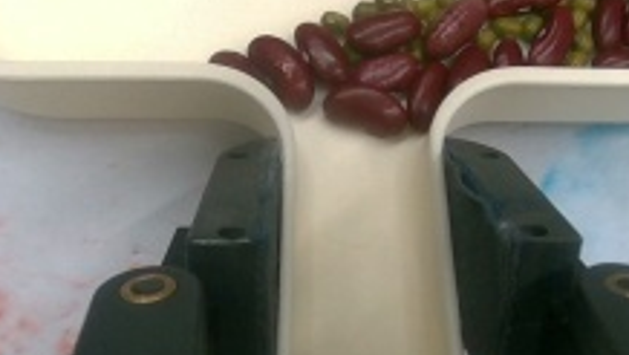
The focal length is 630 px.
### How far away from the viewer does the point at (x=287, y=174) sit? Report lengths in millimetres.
99mm

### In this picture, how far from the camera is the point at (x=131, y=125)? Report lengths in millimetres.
130mm

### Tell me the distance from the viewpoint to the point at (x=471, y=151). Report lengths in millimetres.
98mm

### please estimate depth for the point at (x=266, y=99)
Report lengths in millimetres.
101mm

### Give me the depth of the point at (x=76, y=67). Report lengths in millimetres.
98mm

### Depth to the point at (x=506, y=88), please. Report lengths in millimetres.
103mm

